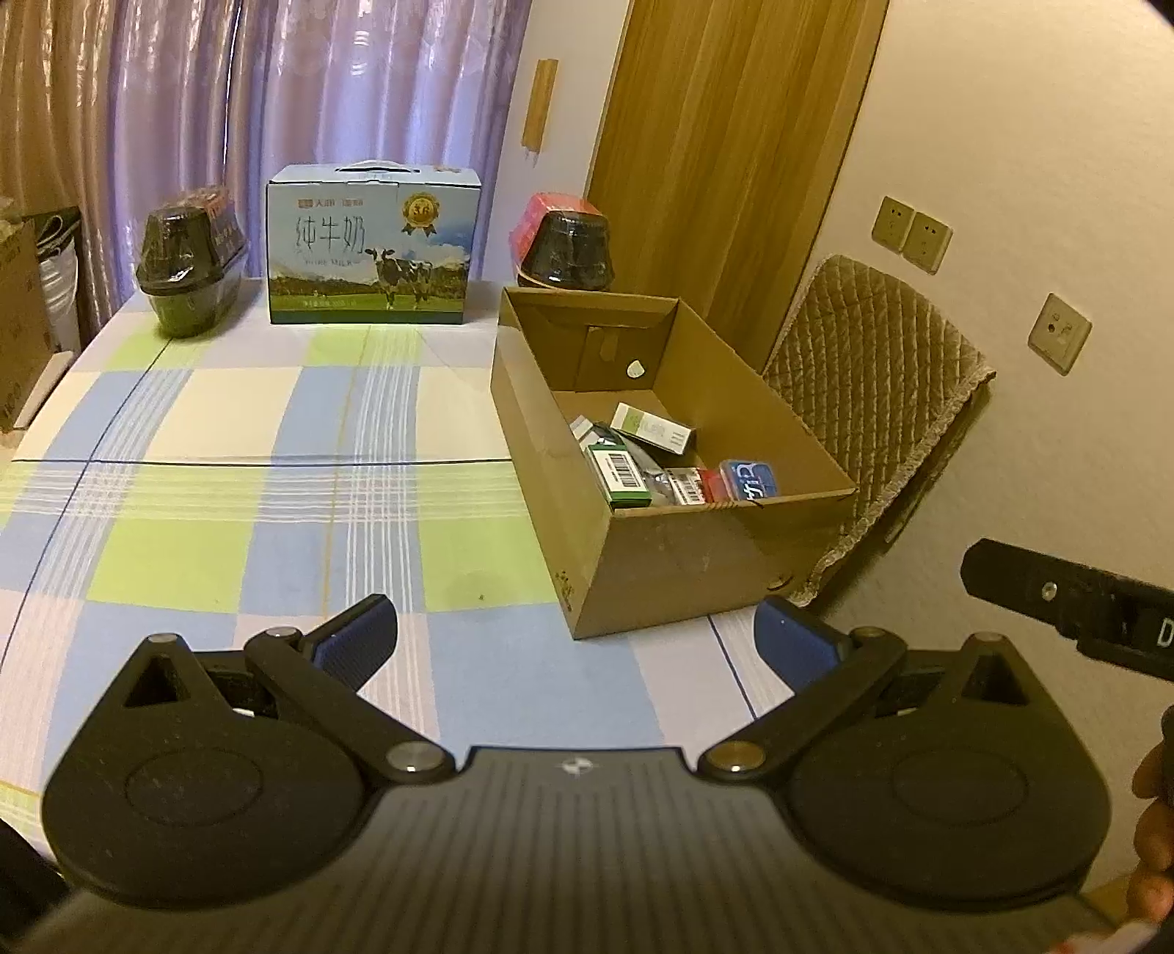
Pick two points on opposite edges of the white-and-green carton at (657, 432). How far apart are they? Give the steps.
Actual size ≈ 7.3 cm
Endpoints: (613, 415), (687, 443)
Size in the image = √((687 − 613)² + (443 − 415)²) = 79 px
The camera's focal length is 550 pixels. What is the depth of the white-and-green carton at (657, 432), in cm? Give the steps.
Depth = focal length × actual size / size in the image = 550 × 7.3 / 79 = 50.8 cm
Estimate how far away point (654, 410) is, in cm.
65.9
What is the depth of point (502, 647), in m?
0.38
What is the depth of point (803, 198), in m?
0.93
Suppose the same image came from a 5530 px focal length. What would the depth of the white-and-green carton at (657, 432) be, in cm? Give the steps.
Depth = focal length × actual size / size in the image = 5530 × 7.3 / 79 = 511.0 cm
